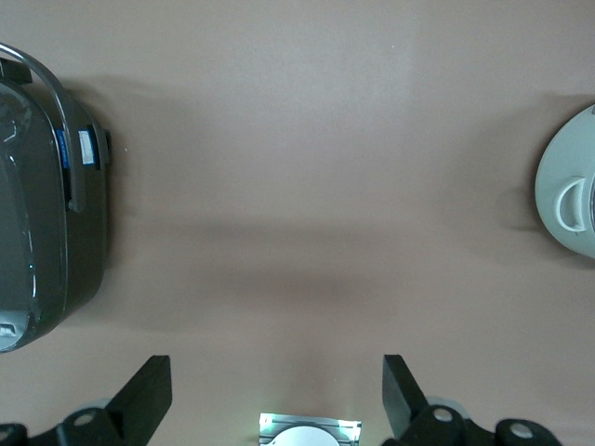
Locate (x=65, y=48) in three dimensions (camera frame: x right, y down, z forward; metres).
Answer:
(-0.353, -0.269, 0.537)

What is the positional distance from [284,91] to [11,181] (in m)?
0.370

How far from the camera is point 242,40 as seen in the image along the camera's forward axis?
534mm

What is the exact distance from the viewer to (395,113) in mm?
556

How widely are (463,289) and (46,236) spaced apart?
2.056ft

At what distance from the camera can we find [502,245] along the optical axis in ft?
1.972

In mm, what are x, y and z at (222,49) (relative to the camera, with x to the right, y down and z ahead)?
(-116, -266, 537)

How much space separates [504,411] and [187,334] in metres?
0.607

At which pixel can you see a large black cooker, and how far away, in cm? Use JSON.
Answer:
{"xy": [41, 208], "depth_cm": 42.7}

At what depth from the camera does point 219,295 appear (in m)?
0.623

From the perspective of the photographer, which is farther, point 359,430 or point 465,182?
point 359,430

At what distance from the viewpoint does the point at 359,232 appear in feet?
1.960

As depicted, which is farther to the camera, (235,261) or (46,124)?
(235,261)

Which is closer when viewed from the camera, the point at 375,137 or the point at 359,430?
the point at 375,137

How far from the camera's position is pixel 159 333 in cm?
64.0

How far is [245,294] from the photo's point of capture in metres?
0.623

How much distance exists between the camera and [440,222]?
0.593 m

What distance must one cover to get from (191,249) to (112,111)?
24.9cm
